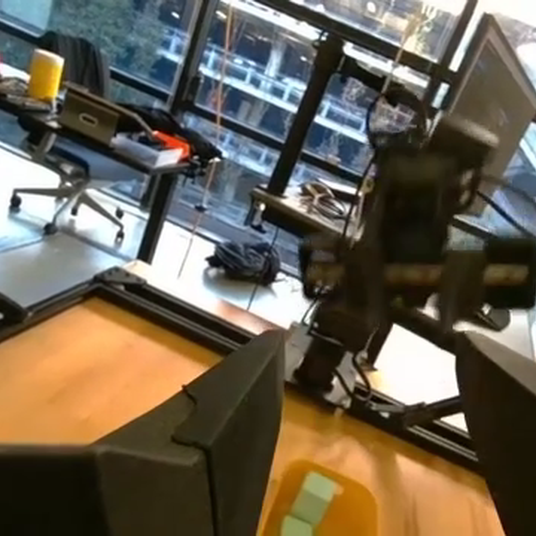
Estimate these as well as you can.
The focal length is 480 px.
Are my fingertips within 20 cm of the mint block at pixel x=310, y=499? Answer yes or no.
Answer: No
